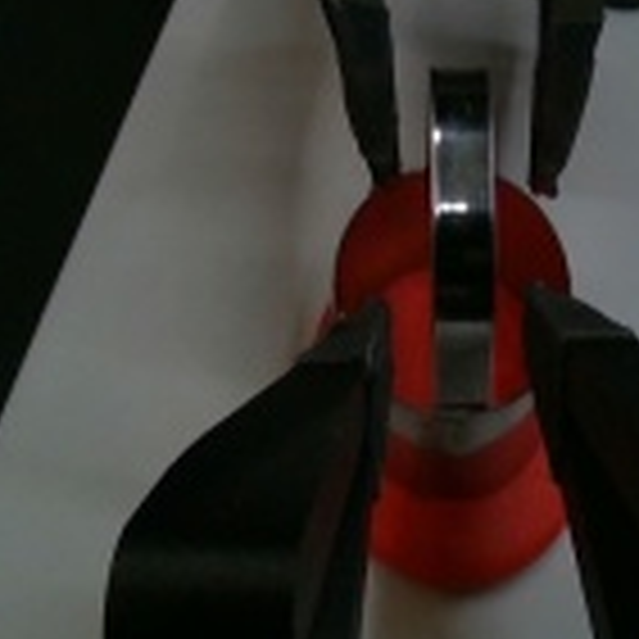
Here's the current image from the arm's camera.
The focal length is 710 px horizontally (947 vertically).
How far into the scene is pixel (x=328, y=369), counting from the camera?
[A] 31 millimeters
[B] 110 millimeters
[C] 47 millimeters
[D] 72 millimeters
[B] 110 millimeters
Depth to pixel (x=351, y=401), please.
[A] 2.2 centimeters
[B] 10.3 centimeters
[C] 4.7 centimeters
[B] 10.3 centimeters
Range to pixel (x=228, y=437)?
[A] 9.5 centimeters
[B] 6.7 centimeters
[A] 9.5 centimeters
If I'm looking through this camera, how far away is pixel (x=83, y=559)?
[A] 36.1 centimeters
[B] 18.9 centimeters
[B] 18.9 centimeters
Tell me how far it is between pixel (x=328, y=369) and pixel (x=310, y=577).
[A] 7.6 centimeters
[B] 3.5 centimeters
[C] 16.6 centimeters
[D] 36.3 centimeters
[B] 3.5 centimeters
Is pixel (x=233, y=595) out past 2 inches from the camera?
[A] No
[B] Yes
[B] Yes
